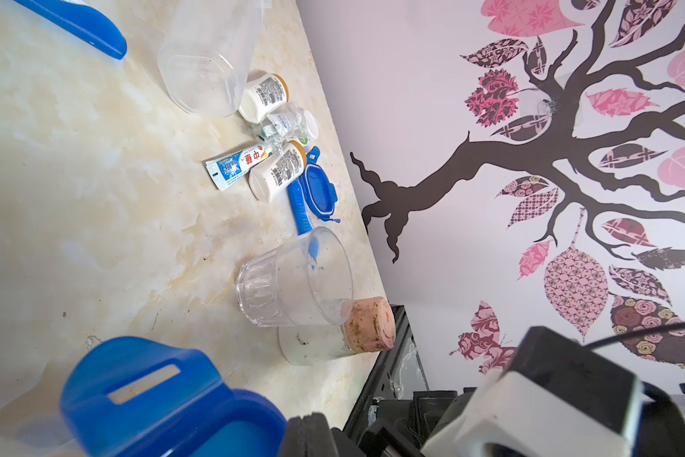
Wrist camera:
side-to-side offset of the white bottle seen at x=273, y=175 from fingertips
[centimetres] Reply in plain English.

That's 3.4 centimetres to the left.

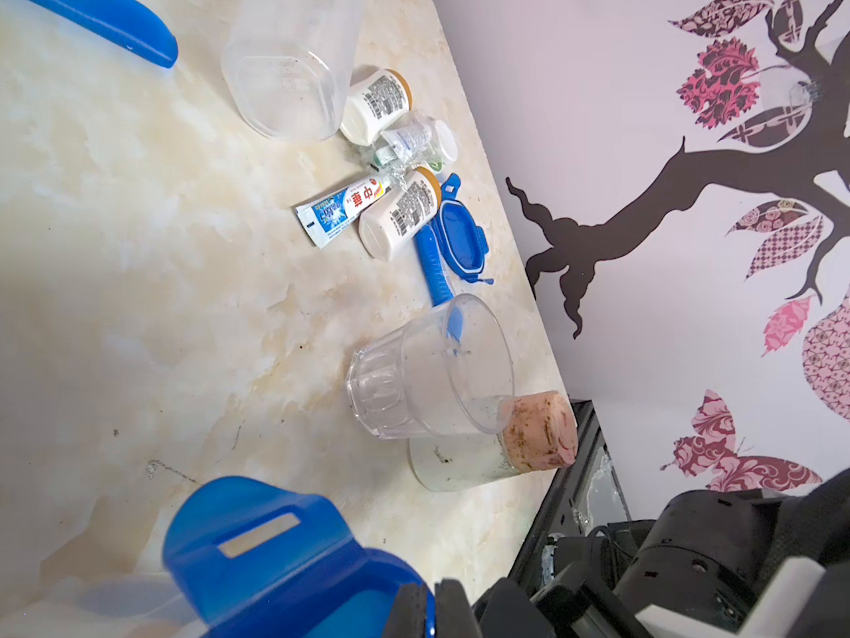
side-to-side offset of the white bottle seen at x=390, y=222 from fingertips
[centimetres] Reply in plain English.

That's 2.7 centimetres to the left.

